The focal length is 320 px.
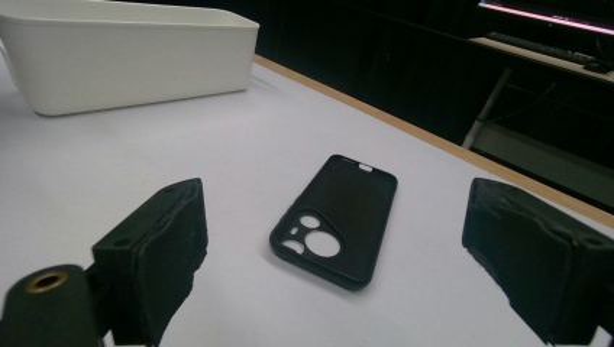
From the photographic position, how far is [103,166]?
10.63 inches

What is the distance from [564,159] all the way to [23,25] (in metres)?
1.830

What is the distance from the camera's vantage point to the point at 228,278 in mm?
206

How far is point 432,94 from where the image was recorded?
1.741 metres

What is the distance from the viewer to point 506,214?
7.9 cm

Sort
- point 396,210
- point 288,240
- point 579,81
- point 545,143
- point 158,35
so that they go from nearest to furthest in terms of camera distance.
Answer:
point 288,240 < point 396,210 < point 158,35 < point 579,81 < point 545,143

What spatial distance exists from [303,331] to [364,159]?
232mm

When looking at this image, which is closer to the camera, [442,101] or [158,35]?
[158,35]

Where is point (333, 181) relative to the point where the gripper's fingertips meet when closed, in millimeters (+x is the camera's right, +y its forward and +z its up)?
(19, 207, -2)

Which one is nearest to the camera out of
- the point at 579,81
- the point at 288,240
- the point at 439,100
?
the point at 288,240

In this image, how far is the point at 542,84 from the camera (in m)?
1.478

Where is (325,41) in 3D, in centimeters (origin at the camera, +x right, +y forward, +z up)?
(9.4, 156.9, 66.1)

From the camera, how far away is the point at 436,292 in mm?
231

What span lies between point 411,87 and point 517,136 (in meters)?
0.572

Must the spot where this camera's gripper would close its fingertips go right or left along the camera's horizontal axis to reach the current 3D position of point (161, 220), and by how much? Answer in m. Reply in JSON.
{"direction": "left", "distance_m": 0.040}

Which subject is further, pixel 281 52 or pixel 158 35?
pixel 281 52

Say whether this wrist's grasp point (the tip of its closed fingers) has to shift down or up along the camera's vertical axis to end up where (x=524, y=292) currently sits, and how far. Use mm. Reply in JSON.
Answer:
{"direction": "down", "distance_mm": 22}

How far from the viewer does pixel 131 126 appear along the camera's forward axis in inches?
13.07

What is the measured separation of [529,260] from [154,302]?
83 millimetres

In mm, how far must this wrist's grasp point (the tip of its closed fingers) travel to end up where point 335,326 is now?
120

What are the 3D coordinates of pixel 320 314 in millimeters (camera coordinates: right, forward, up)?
(9, 198, -89)

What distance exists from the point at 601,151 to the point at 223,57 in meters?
1.886

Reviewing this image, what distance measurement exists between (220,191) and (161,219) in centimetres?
21.1

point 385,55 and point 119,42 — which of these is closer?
point 119,42

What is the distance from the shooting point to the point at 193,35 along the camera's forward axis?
1.210 feet

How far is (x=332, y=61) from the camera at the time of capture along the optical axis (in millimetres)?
1623

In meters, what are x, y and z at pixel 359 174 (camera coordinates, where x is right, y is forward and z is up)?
(0.058, 0.342, -0.001)
